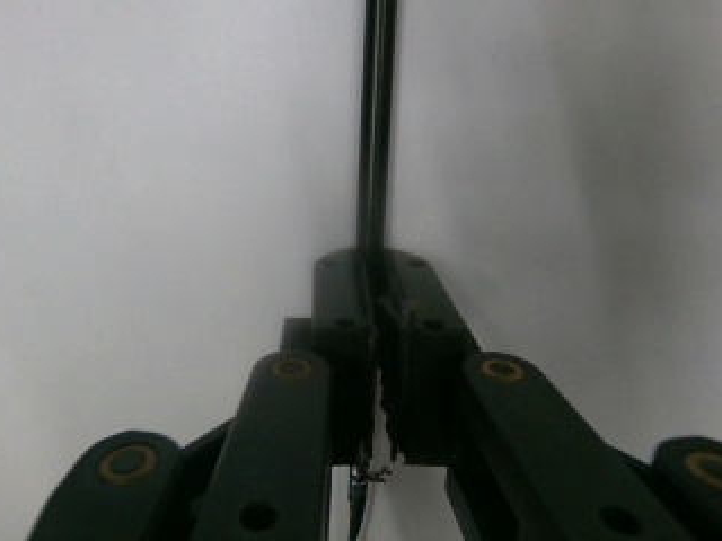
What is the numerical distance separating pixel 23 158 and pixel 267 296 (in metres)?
0.06

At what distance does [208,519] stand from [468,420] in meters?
0.04

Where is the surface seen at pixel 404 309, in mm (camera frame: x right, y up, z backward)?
(7, -6, -77)

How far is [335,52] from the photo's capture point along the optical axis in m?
0.09

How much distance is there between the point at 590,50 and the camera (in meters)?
0.10

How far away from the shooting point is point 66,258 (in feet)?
0.33

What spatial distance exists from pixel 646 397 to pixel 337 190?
3.29 inches

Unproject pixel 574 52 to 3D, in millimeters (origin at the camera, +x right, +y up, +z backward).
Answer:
(40, 41, -96)

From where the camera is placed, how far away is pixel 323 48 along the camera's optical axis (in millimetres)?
93

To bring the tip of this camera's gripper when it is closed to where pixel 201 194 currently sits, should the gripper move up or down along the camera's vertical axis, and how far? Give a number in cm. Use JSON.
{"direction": "up", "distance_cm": 2.2}

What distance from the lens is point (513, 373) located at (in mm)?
71

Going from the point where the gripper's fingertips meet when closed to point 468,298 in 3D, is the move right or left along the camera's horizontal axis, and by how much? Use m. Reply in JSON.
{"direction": "right", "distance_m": 0.024}

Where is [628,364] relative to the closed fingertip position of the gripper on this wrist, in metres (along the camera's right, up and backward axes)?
(0.059, -0.014, 0.000)

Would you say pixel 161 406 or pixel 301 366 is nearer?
pixel 301 366

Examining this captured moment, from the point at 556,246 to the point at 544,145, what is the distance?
21mm

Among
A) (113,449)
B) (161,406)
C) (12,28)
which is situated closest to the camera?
(113,449)

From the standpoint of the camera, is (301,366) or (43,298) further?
(43,298)

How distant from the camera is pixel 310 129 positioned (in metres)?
0.10

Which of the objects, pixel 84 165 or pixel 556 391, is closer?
pixel 556 391

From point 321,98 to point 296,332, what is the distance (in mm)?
46

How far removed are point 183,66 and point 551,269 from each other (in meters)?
0.09

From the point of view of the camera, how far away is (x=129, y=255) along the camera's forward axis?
10.2 centimetres

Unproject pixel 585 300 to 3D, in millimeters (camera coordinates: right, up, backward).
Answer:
(48, -7, -109)

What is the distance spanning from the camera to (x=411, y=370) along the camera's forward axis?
73 mm

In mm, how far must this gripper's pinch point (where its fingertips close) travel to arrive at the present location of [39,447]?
87

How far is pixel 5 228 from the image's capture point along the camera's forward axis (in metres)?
0.10

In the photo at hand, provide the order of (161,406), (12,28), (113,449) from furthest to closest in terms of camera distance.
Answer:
(161,406) → (12,28) → (113,449)
